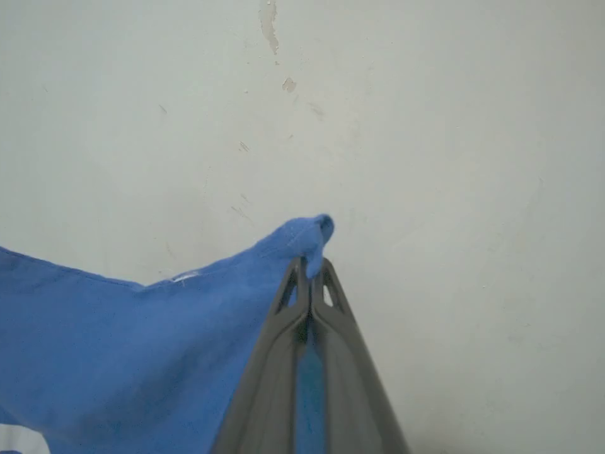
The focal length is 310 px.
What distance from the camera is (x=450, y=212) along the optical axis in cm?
39.5

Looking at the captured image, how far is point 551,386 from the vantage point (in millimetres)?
418

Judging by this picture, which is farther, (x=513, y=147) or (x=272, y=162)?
(x=272, y=162)

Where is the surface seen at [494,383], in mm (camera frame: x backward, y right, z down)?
(-441, 294, 239)

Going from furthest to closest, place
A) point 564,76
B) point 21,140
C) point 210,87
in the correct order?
1. point 21,140
2. point 210,87
3. point 564,76

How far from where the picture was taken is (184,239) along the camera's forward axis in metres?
0.511

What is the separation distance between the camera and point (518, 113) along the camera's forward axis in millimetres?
349

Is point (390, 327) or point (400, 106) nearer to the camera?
point (400, 106)

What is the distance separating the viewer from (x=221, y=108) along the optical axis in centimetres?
43.5

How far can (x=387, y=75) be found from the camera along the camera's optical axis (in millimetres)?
374

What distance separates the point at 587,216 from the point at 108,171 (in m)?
0.677

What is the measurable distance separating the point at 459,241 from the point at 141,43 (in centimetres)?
50.4

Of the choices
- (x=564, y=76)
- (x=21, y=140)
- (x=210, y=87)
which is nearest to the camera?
(x=564, y=76)

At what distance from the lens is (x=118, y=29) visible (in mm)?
444

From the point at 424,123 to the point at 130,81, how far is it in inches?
16.02

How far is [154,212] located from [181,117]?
0.522 feet

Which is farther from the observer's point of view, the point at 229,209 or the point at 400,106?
the point at 229,209

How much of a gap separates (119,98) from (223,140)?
17.2 centimetres

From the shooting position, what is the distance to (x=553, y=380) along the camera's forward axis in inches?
16.35

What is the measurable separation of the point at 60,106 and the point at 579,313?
2.681ft

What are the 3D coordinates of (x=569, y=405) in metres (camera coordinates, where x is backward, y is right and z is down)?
(-0.419, 0.403, 0.269)

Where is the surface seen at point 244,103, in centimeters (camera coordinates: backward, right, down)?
(-42.5, -7.7, -16.3)

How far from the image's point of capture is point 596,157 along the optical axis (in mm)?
338
